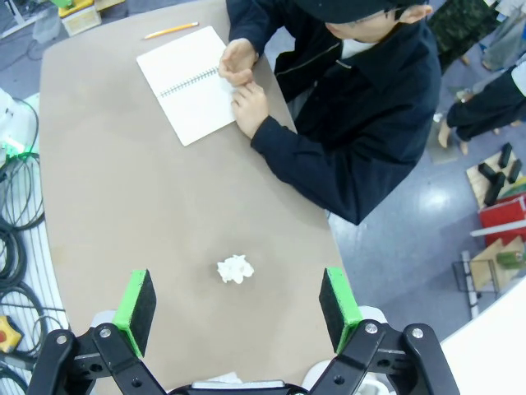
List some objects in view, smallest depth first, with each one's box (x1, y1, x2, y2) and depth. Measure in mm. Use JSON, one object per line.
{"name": "crumpled white paper", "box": [206, 372, 242, 383], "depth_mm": 516}
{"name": "crumpled white paper", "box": [217, 255, 254, 284], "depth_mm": 560}
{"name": "white spiral notebook", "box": [137, 26, 234, 146], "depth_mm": 641}
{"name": "yellow container", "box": [58, 0, 101, 36], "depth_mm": 1431}

